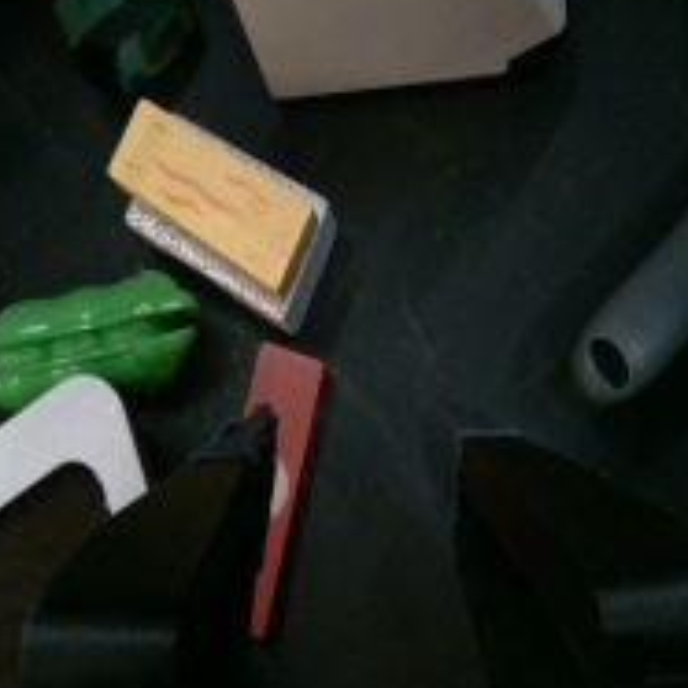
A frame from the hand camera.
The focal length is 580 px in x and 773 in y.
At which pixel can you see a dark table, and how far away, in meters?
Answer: [512, 257], 0.208 m
